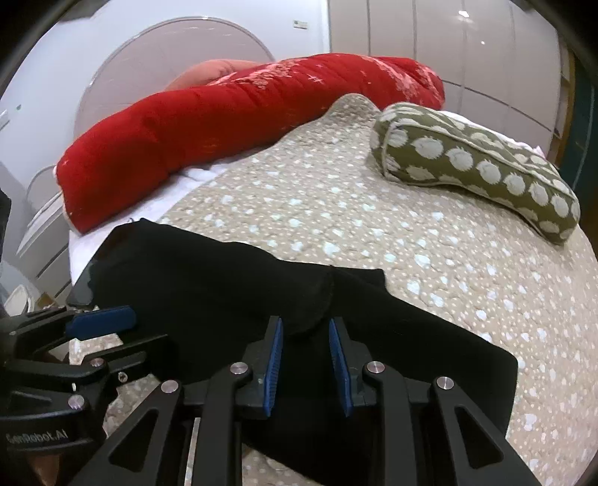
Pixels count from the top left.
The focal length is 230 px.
Checking: how far is pixel (331, 135) from my camera right now? In centimetres, please.
It's 44.6 cm away.
What's the distance to pixel (264, 287) from the camera position? In centimetres, please.
About 16.3 cm from the camera.
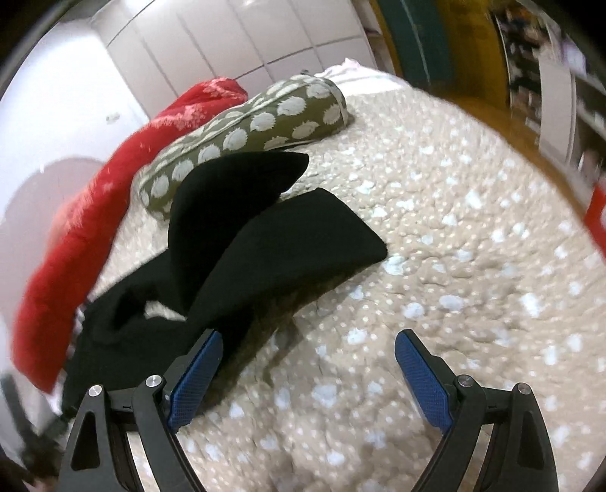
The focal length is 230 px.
Checking: how far is pixel (386, 453) from my camera right now? In centimetres, please.
It's 8.8 cm away.
What's the distance to pixel (263, 376) from the camera position? In centimetres, please.
About 14.4 cm from the camera.
